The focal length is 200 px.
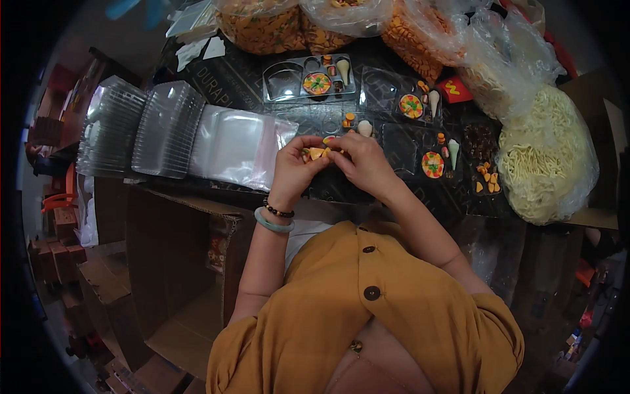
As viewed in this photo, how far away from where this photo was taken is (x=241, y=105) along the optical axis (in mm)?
393

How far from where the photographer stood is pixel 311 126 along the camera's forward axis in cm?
39.4

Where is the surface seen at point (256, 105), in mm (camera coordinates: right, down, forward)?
(-150, -199, 393)

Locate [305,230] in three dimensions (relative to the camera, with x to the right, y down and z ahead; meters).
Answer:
(-0.050, 0.083, 0.497)

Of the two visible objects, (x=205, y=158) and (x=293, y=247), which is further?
(x=293, y=247)

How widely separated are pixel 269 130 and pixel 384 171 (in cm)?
23.5

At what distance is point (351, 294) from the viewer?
0.220 metres

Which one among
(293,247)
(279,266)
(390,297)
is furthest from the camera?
(293,247)

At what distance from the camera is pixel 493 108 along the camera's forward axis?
34.7 cm

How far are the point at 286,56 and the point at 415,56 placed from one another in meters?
0.306

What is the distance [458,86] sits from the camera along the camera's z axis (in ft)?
1.182

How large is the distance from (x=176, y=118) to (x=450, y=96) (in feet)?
2.004

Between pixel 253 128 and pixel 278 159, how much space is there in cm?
14.9

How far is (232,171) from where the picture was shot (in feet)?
1.307

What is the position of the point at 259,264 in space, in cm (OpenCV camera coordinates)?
(-11.1, 11.3, 31.4)

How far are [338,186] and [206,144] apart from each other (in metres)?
0.307

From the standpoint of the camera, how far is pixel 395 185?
0.295 metres

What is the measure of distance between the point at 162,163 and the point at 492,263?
1.201 meters

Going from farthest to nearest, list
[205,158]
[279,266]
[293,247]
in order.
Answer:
[293,247] > [205,158] > [279,266]

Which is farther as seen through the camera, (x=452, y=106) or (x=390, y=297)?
(x=452, y=106)

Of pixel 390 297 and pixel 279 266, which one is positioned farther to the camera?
pixel 279 266

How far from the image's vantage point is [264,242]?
314 millimetres

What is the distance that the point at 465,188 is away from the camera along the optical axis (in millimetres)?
395
